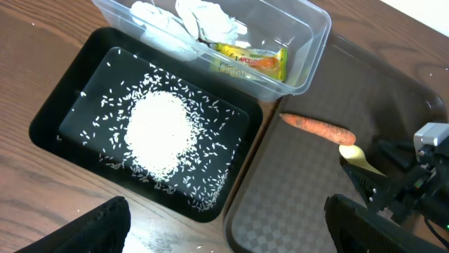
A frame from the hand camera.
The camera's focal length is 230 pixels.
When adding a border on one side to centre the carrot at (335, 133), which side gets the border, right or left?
right
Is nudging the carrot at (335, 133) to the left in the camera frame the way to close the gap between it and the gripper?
yes
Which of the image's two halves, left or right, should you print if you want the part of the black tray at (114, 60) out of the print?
right
